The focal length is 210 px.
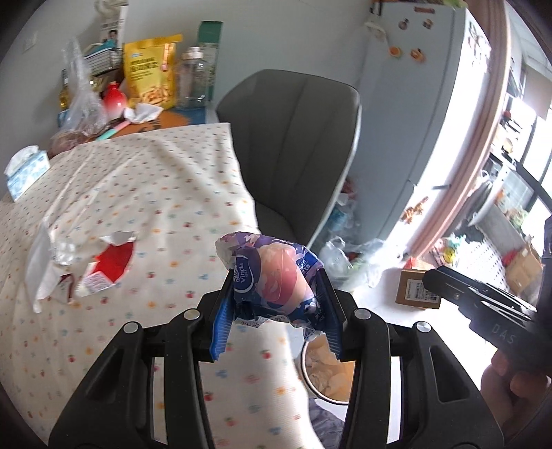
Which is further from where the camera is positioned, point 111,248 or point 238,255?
point 111,248

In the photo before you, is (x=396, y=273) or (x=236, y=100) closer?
(x=236, y=100)

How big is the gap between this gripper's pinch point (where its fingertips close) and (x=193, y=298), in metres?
0.083

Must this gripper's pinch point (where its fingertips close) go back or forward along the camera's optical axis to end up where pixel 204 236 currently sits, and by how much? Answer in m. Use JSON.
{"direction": "forward", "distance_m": 0.085}

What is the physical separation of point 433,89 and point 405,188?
0.450m

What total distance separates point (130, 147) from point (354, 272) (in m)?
0.957

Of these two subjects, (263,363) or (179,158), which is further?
(179,158)

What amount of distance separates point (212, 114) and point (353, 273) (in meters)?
0.861

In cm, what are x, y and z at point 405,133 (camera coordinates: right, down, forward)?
(54.9, -36.9, 72.0)

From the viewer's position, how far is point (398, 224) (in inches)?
35.16

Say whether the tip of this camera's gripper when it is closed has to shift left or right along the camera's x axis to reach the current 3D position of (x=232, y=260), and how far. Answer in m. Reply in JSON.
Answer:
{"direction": "left", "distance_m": 0.023}

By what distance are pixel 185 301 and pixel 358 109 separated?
54.8cm

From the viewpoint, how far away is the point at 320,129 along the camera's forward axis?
539mm

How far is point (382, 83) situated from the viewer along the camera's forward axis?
0.732 meters

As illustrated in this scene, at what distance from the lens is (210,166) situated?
326 mm

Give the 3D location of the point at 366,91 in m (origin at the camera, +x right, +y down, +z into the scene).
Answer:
(0.452, -0.647, 0.842)

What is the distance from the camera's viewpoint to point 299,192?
62.7 cm

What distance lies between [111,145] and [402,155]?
1021 mm

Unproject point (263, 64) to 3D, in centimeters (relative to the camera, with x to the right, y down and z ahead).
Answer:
(-5.5, -69.3, 75.1)

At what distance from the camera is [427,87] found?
1.781 feet

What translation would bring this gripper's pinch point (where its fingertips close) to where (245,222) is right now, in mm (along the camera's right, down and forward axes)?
(-34, -34, 111)

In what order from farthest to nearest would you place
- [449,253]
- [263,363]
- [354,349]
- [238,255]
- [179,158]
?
[449,253] → [179,158] → [263,363] → [238,255] → [354,349]

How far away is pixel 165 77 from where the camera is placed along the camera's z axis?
1.732 ft

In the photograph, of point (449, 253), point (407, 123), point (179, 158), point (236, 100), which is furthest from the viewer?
point (449, 253)

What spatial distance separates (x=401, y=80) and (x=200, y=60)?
2.603 feet

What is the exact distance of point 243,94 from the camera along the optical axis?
1.963 feet

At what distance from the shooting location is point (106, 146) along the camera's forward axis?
356 millimetres
